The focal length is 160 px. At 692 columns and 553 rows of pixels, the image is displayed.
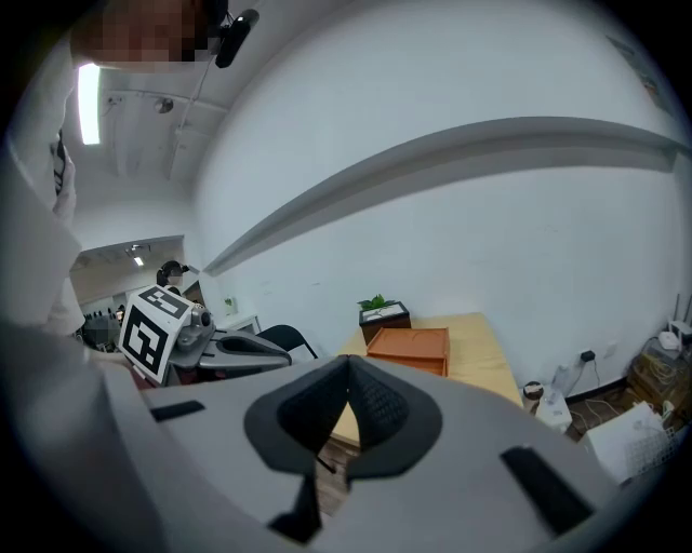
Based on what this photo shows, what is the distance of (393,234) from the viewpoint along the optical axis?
768 mm

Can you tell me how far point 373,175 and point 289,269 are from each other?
866mm

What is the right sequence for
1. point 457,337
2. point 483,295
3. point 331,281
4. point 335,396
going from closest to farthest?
point 335,396 < point 457,337 < point 483,295 < point 331,281

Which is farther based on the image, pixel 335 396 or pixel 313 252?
pixel 313 252

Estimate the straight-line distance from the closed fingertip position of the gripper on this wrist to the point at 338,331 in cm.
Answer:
102.0

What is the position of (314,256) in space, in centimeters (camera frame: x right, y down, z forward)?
(-21.7, -12.7, 104.7)

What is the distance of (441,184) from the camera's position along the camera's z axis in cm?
60.5

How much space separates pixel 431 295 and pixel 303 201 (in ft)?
2.860

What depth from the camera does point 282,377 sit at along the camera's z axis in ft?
0.222

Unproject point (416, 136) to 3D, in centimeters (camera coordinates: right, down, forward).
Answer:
(26.2, -52.6, 47.6)

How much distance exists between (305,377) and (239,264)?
6.476 ft

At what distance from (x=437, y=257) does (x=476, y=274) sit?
0.632 feet

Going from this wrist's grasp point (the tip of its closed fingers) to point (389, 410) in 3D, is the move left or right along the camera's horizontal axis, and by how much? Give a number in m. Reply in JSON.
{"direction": "right", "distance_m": 0.025}

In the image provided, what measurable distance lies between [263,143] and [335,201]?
75.5 cm

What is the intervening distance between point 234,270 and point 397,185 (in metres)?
1.951

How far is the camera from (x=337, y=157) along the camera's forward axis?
0.653 meters

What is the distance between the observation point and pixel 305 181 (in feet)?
2.522

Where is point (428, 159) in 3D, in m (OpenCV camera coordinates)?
(0.369, -0.531, 0.602)

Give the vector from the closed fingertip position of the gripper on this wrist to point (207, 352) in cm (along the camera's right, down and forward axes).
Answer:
(-14.9, 3.3, 3.2)

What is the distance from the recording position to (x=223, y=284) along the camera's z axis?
2.054 meters

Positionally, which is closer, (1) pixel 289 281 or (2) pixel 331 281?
(2) pixel 331 281

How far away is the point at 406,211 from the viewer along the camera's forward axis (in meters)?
0.713

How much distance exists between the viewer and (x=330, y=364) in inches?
3.45

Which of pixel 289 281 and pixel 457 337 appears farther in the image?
pixel 289 281

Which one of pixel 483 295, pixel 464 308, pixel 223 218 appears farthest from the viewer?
pixel 223 218

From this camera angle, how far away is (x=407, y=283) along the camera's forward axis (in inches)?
30.77

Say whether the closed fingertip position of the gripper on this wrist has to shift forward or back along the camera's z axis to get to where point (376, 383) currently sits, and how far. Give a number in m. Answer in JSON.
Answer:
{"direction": "back", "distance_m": 0.038}
